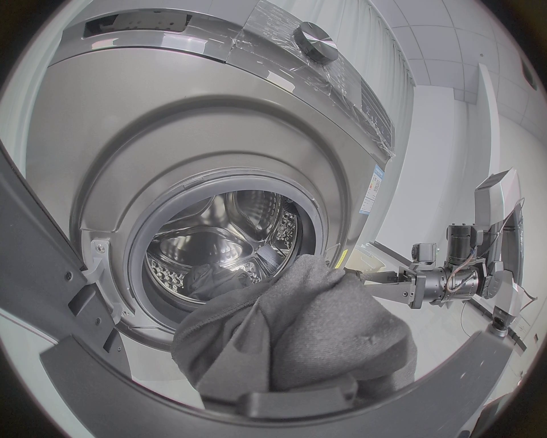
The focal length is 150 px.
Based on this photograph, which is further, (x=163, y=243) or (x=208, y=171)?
(x=163, y=243)

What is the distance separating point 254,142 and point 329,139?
0.102 metres

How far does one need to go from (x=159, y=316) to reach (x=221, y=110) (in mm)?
282

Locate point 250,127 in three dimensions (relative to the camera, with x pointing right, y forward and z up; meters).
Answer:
(-0.023, 0.134, 0.093)

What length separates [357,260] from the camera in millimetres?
847

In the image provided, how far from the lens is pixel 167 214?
124 millimetres

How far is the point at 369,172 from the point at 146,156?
13.32 inches

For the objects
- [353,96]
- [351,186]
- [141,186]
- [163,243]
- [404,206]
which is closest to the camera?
[141,186]

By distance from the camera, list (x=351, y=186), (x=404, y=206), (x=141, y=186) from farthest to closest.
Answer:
(x=404, y=206), (x=351, y=186), (x=141, y=186)

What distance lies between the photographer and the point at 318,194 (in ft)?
0.726

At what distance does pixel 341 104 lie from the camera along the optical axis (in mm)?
155

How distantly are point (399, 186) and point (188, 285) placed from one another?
2.665m

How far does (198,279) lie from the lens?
381 mm

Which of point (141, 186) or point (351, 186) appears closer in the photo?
point (141, 186)

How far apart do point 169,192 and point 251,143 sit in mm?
94

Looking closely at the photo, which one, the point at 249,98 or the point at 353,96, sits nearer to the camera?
the point at 249,98

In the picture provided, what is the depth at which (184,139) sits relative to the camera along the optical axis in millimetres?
111

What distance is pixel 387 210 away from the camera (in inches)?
76.88

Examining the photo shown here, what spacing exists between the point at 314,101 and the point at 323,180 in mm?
110

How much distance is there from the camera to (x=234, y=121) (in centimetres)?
12.5

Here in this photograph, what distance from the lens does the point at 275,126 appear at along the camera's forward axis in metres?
0.144

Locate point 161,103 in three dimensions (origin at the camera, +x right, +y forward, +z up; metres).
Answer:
(-0.089, 0.081, 0.092)

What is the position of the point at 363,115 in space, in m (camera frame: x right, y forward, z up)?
(0.135, 0.173, 0.157)
